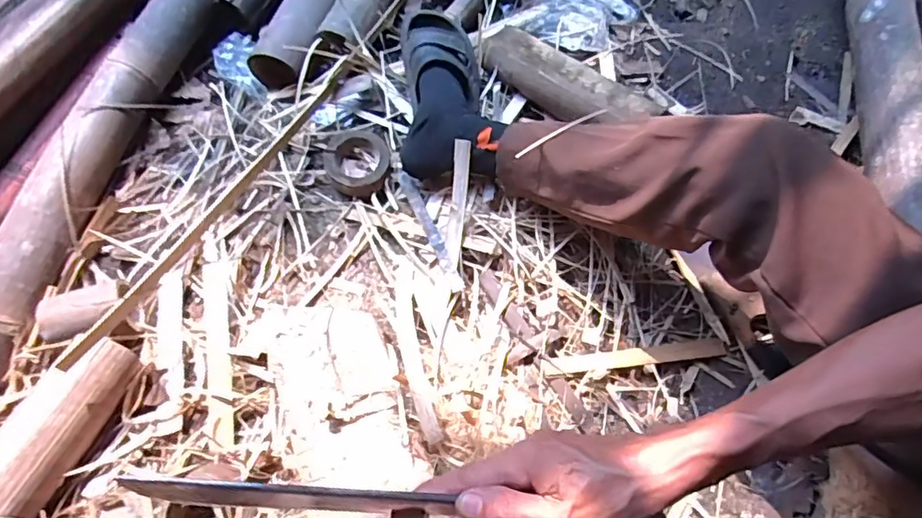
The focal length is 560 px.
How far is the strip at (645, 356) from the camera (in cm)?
67.1
